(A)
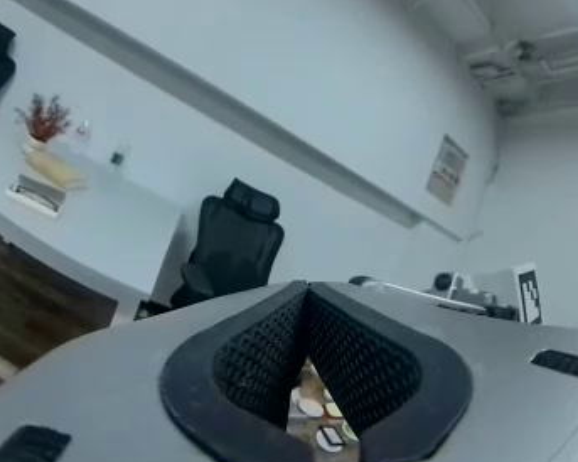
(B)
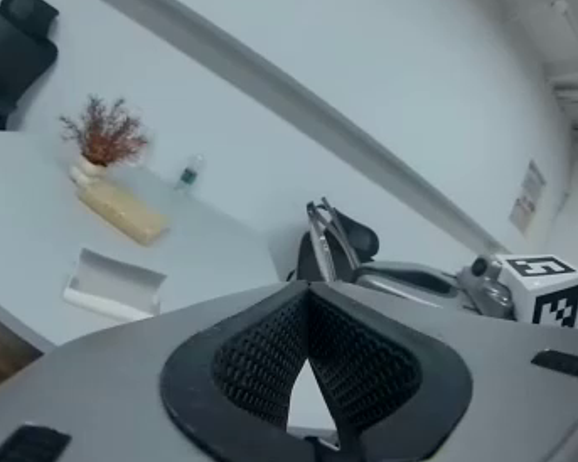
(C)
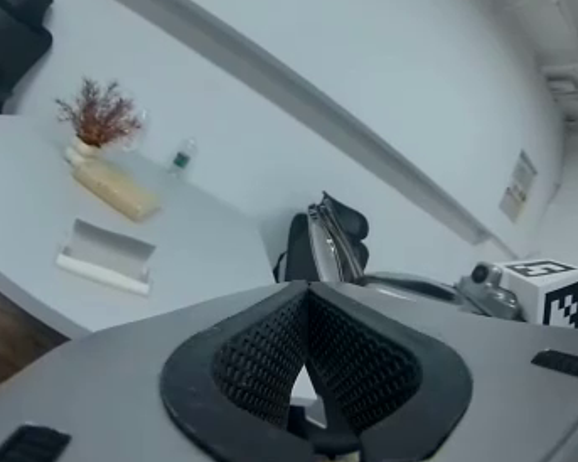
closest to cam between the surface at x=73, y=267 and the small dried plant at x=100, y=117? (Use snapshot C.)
The surface at x=73, y=267.
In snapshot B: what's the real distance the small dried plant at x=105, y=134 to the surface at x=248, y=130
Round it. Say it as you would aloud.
Seventy centimetres.
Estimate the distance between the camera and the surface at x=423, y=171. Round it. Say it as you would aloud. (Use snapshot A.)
One hundred ninety-one centimetres.
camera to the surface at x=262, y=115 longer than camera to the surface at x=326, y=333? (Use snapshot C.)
Yes.
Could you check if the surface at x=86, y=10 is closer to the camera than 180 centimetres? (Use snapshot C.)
Yes.
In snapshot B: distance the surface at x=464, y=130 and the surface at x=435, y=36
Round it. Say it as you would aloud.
Sixty-one centimetres.
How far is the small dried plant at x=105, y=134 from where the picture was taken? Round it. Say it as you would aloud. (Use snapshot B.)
Fifty-eight centimetres.
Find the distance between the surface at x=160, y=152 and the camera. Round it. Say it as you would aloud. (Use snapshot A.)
One hundred thirty-nine centimetres.
